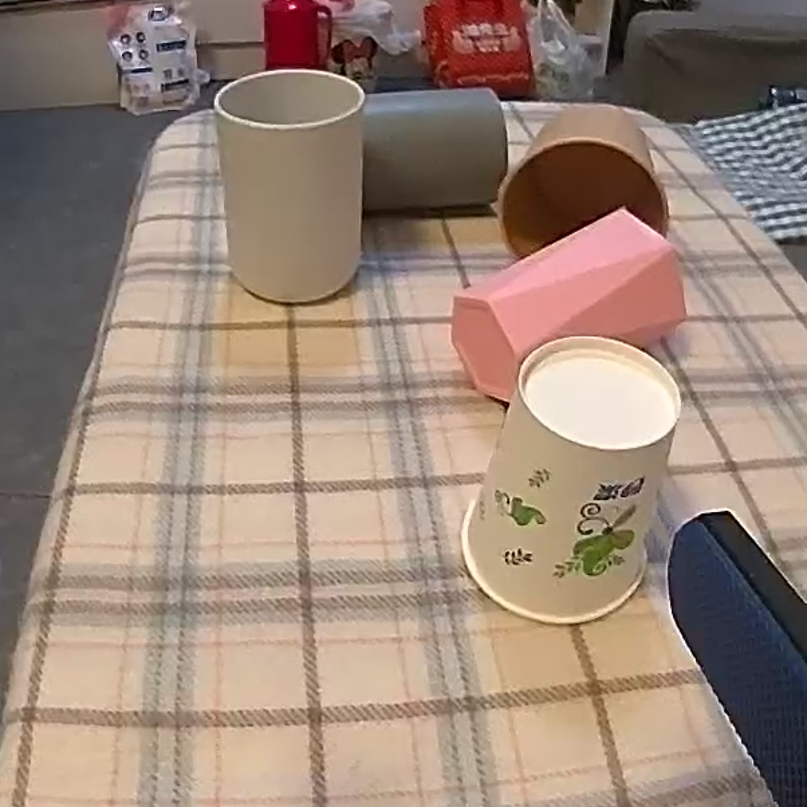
Is the beige cup at [290, 130] more than 90 mm wide, edge to edge?
Answer: No.
Is the brown cup at [558, 203] or the paper cup at [558, 523] the nearer one?
Answer: paper cup
What's the camera's distance to the beige cup at [290, 130], in millimeters? Leave out the unit.
Answer: 362
Work out how long the beige cup at [290, 130] is. In millimeters, please. Leave out the unit.
Answer: 120
